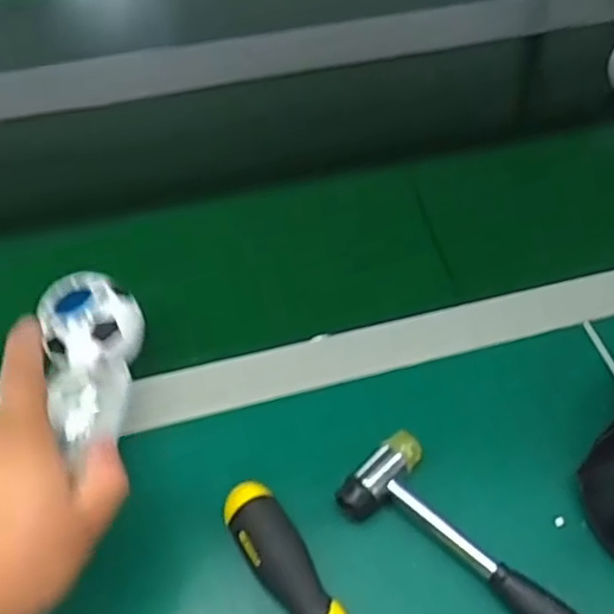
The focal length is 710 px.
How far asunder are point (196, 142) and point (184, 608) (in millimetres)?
562

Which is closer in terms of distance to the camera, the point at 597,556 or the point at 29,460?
the point at 29,460

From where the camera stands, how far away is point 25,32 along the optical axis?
2.337m

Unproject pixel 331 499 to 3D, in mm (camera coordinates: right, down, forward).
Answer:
(16, 117, 434)

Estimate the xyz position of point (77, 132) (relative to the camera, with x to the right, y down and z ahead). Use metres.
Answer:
(-0.254, -0.196, 0.822)

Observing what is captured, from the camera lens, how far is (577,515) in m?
0.421

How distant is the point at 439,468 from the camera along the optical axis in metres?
0.444

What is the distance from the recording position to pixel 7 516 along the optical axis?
0.325 metres

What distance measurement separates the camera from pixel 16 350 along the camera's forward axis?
392 mm

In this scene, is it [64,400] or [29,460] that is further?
[64,400]

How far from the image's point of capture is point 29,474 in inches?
13.46

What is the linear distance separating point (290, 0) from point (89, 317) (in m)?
0.898

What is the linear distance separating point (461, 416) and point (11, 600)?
0.934ft

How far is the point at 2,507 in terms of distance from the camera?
32.5 cm

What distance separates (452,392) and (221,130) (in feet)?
1.570

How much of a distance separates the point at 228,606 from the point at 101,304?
204 mm

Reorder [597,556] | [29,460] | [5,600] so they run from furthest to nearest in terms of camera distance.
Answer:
[597,556] → [29,460] → [5,600]

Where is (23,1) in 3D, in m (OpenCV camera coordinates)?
(-0.868, -0.942, 2.275)

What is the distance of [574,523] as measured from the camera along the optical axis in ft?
1.374

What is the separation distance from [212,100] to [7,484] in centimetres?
58.2

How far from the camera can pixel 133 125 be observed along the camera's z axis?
82.7 cm

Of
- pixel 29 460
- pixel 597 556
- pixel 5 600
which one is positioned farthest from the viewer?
pixel 597 556
